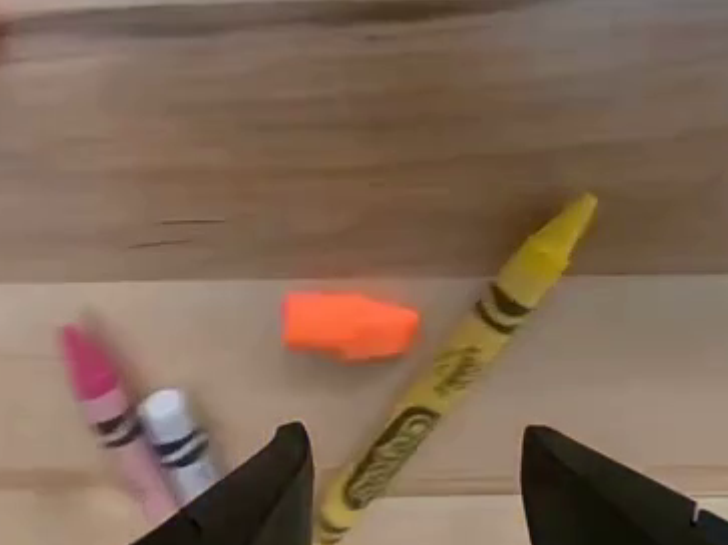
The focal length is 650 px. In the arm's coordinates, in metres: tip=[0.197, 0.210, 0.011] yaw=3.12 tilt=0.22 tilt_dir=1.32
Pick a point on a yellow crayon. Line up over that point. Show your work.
Yellow crayon: at (450, 375)
Spot straight below the gripper: (425, 392)
Error right in the image ~ 0.004 m
Error up in the image ~ 0.003 m
Image right, in the arm's axes = (cos(yaw), sin(yaw)) = (cos(3.12), sin(3.12)) = (-1.000, 0.022)
Image up, in the arm's axes = (-sin(yaw), cos(yaw)) = (-0.022, -1.000)
Move = error right * image right + error up * image up = 0.004 * (-1.000, 0.022) + 0.003 * (-0.022, -1.000) = (-0.004, -0.003) m
Goal = tip + move = (0.197, 0.210) + (-0.004, -0.003) = (0.193, 0.207) m
Distance to move = sqrt((-0.004)**2 + (-0.003)**2) = 0.005 m
Lined up already (within 0.02 m)? 0.005 < 0.02, so yes
